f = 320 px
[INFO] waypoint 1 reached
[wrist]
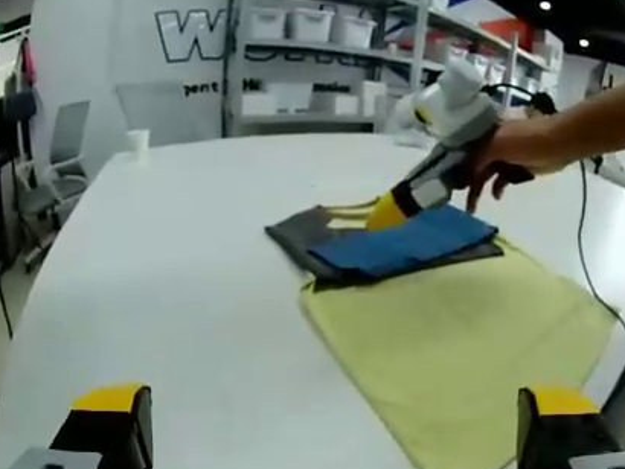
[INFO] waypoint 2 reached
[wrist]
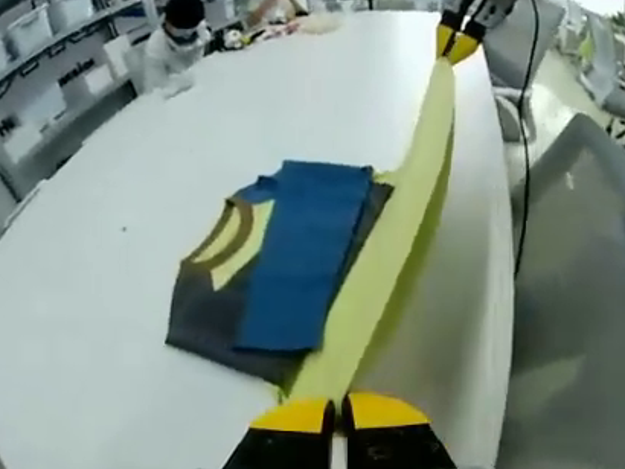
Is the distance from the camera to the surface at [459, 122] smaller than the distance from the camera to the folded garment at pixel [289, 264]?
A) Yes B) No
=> B) No
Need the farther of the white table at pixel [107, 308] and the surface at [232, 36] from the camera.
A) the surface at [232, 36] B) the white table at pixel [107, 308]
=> A) the surface at [232, 36]
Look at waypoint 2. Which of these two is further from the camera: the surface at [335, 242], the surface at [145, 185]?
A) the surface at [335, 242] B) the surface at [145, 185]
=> B) the surface at [145, 185]
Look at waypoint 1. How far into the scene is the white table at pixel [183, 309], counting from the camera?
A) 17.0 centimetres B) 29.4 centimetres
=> B) 29.4 centimetres
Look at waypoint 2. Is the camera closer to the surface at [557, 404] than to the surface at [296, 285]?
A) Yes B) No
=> A) Yes
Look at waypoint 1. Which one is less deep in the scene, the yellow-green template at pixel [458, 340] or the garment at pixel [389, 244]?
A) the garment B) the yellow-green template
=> B) the yellow-green template
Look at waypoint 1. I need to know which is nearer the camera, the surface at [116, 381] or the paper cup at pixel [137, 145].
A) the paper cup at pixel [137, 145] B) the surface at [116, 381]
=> B) the surface at [116, 381]
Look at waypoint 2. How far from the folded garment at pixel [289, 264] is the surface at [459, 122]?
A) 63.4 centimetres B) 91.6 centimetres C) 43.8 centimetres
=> C) 43.8 centimetres
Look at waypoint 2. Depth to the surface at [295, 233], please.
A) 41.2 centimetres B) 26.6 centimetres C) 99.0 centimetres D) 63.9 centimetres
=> A) 41.2 centimetres
